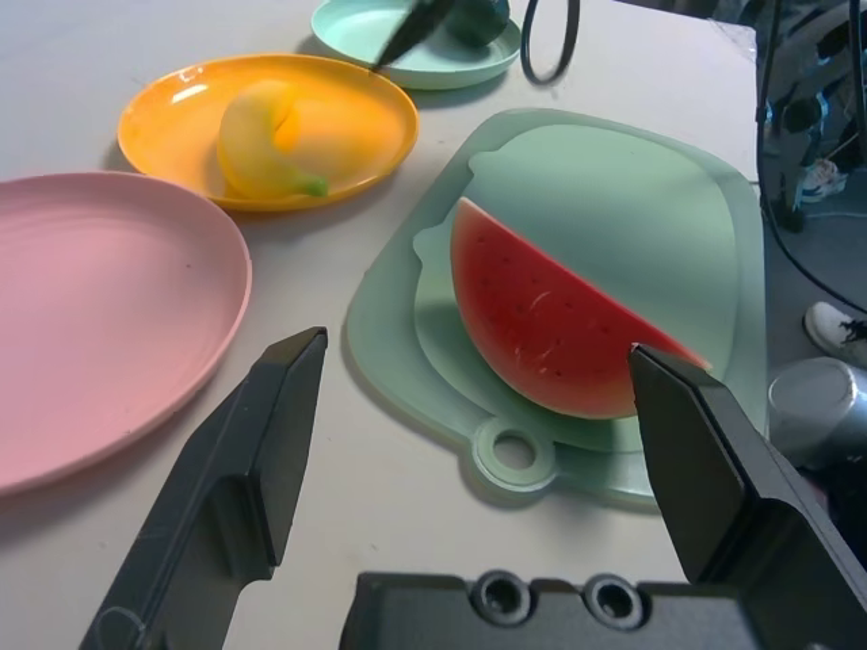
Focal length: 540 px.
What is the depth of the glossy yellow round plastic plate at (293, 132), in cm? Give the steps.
Real size ≈ 19.9 cm
Edge pixels: (118, 132), (416, 132)
Size in the image = 416 - 118 = 298 px
Distance = focal length · real size / size in the image = 540 · 19.9 / 298 = 36.1 cm
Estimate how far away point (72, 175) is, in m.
0.311
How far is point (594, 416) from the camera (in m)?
0.228
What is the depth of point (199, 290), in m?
0.287
